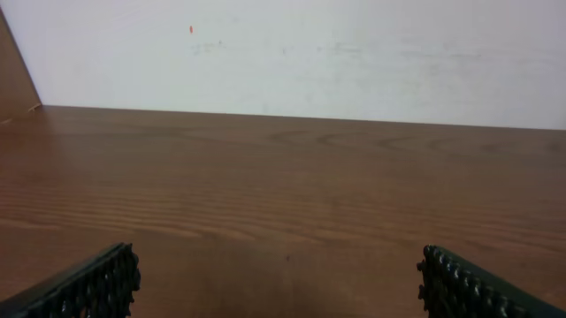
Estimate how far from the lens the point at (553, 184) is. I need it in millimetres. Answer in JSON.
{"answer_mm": 437}

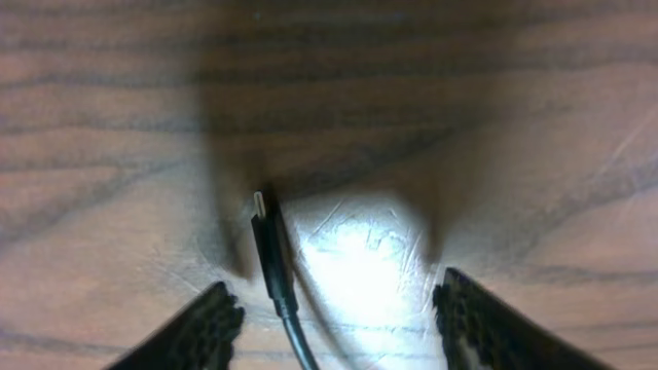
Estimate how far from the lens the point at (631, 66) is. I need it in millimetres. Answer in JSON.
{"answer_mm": 78}

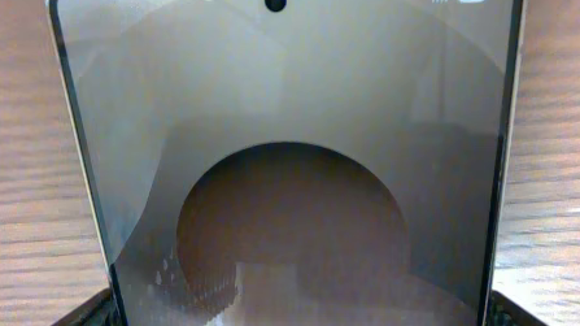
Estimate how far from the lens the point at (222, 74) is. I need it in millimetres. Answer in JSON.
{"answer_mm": 75}

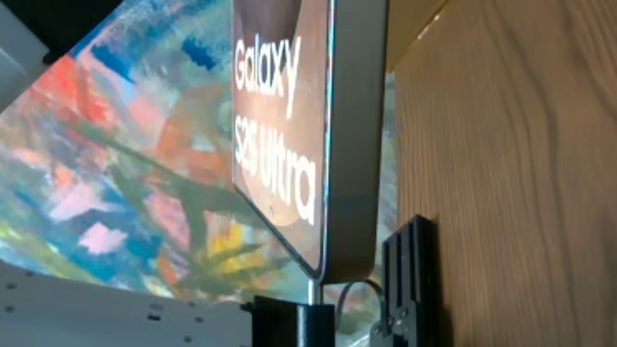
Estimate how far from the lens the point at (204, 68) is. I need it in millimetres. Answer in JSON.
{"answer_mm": 903}

